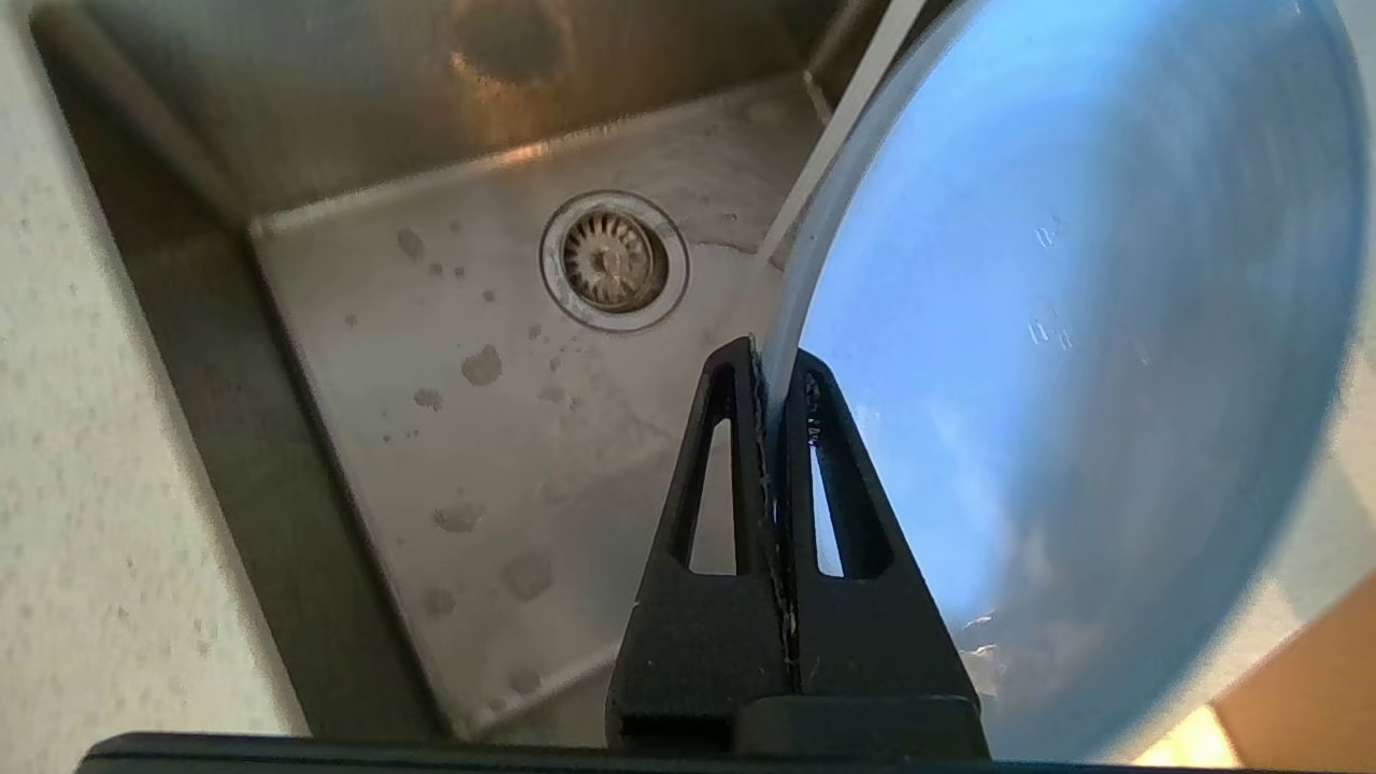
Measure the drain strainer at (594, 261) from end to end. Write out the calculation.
Physical size ≈ 11.8 cm
Endpoints: (541, 261), (686, 261)
Size in pixels = 686 − 541 = 145 px
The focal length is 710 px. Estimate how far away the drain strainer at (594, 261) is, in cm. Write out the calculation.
Depth = focal length × physical size / size in pixels = 710 × 11.8 / 145 = 57.8 cm
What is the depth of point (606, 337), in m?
0.552
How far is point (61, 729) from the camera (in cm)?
23.2
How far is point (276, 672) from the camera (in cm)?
25.8
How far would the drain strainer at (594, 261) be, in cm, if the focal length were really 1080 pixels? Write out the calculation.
Depth = focal length × physical size / size in pixels = 1080 × 11.8 / 145 = 87.9 cm
